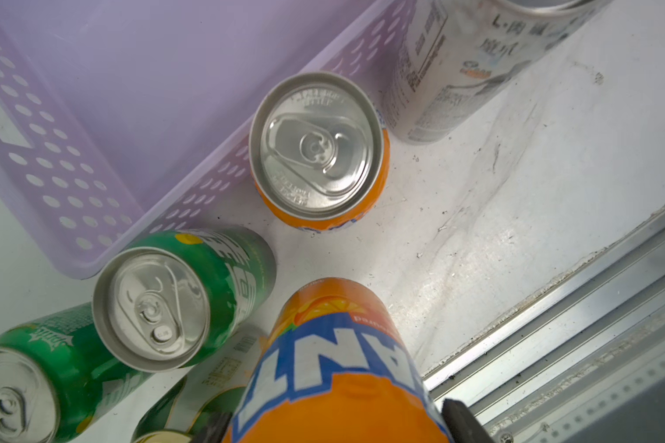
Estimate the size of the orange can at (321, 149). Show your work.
Physical span: about 5.4 cm
Edges: (250, 163), (387, 138)
Apparent span = sqrt((387 - 250)^2 + (163 - 138)^2) = 139 px
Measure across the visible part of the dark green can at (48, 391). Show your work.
Physical span: about 6.0 cm
Edges: (3, 333), (81, 432)
Apparent span = sqrt((81 - 3)^2 + (432 - 333)^2) = 126 px
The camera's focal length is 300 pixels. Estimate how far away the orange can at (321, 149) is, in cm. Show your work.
Depth = focal length * physical span / apparent span = 300 * 5.4 / 139 = 11.7 cm
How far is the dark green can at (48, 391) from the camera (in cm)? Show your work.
Depth = focal length * physical span / apparent span = 300 * 6.0 / 126 = 14.3 cm
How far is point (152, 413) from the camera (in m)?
0.16
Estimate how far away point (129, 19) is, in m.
0.22
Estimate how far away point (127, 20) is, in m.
0.22
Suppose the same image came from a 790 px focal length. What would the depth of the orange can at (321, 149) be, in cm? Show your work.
Depth = focal length * physical span / apparent span = 790 * 5.4 / 139 = 30.7 cm
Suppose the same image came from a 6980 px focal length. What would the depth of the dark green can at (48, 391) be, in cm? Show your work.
Depth = focal length * physical span / apparent span = 6980 * 6.0 / 126 = 332.4 cm
